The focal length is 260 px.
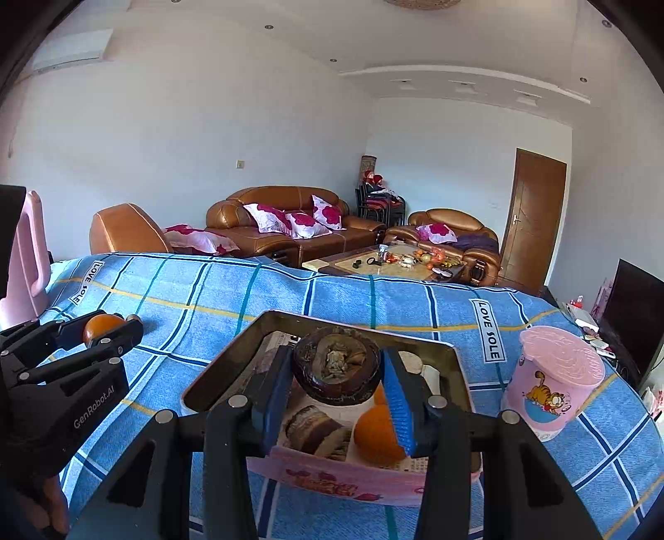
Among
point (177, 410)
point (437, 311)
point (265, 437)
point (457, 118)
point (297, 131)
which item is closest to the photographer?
point (265, 437)

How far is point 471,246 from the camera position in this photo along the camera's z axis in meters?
2.91

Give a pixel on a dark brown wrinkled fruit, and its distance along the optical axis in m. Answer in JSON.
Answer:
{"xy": [335, 371], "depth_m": 0.102}

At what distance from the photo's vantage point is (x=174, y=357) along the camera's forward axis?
0.23m

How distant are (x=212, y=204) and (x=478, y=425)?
2.75 metres

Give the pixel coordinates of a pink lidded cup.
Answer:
(554, 381)

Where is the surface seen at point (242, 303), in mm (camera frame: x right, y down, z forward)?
(-115, 22, 302)

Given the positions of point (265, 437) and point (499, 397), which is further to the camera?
point (499, 397)

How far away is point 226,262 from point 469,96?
172.43 inches

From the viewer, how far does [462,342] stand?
277mm

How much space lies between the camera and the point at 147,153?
1560 millimetres

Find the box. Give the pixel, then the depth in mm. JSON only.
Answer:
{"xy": [332, 482], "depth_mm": 118}

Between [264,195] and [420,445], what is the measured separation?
2.79 m

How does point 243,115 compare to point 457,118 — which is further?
point 457,118

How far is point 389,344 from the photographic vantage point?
0.25 metres

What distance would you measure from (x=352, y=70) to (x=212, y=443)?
14.114ft

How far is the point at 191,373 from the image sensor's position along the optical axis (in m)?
0.21

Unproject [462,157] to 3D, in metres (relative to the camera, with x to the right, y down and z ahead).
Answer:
(2.019, -2.033, 3.311)

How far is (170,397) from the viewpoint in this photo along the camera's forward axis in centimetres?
17.9

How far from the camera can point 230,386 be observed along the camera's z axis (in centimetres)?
20.4
